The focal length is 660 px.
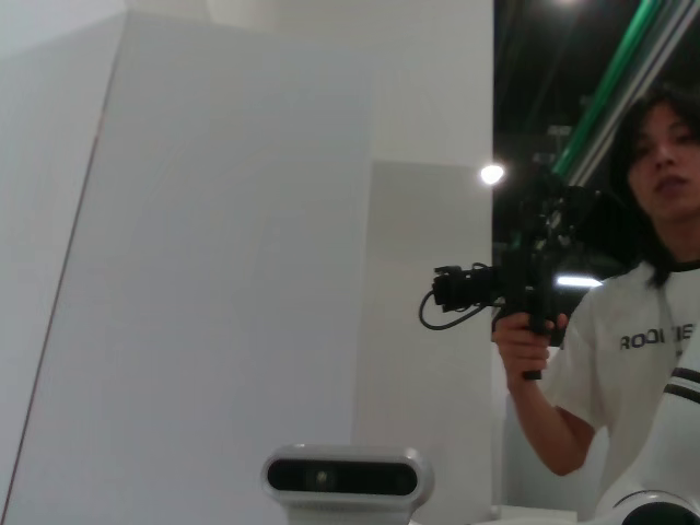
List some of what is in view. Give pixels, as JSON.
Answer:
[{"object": "person", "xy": [644, 328]}]

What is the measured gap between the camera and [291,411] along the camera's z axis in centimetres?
85.3

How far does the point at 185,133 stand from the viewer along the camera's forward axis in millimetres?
984

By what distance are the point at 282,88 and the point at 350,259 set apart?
11.77 inches

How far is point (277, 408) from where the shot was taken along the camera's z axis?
0.854 meters

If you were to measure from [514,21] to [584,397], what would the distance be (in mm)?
3353

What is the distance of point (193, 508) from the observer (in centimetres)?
80.4

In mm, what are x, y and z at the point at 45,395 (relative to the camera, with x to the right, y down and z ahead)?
(-371, 162, 839)

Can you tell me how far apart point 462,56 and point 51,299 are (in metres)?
1.744

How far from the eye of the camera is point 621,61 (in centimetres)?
358.0

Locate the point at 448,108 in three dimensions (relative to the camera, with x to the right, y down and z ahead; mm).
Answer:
(347, -513, 2183)

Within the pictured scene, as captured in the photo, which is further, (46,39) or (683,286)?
(683,286)

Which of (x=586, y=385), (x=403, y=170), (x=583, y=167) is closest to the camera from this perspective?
(x=586, y=385)

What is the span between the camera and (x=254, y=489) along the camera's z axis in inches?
32.12

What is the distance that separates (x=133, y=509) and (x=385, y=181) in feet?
4.889

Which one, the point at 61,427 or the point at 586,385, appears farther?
the point at 586,385

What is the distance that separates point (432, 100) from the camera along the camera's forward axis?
7.230 feet

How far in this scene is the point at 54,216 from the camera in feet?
2.841
